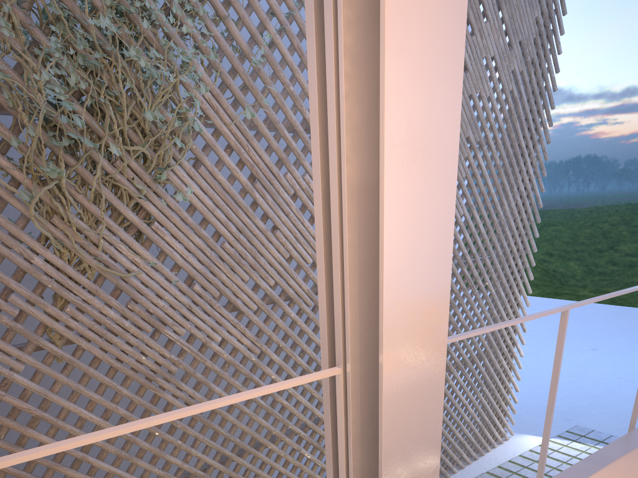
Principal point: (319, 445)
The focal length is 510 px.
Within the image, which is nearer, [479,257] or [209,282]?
[209,282]

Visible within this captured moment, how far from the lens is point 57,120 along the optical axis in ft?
5.66

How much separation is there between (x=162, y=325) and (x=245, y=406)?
610 millimetres

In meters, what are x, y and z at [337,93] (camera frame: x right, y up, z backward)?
(0.03, 0.49, -0.71)

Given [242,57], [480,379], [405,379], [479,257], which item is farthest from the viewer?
[480,379]

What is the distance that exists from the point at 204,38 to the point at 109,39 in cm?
45

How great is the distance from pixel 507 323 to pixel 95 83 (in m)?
1.65

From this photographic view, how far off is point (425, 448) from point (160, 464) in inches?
130

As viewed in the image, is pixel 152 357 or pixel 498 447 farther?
pixel 498 447

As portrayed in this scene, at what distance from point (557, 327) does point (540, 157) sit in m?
5.68

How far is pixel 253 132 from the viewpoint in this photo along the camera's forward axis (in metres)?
3.55

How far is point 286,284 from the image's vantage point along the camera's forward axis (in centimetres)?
258

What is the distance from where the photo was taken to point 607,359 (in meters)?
7.15

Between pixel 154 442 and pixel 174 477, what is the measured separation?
4.92ft

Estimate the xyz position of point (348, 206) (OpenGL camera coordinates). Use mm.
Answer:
(44, 352, -755)

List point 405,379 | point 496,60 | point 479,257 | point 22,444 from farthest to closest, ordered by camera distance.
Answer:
1. point 479,257
2. point 496,60
3. point 22,444
4. point 405,379

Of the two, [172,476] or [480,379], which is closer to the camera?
[172,476]

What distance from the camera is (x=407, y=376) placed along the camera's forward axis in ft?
2.73

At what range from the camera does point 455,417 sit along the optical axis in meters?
4.12

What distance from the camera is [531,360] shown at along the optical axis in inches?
286

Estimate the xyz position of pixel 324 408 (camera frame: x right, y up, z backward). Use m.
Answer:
(0.01, 0.07, -0.95)

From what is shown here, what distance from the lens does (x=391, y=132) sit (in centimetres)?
67

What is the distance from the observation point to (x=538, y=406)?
224 inches
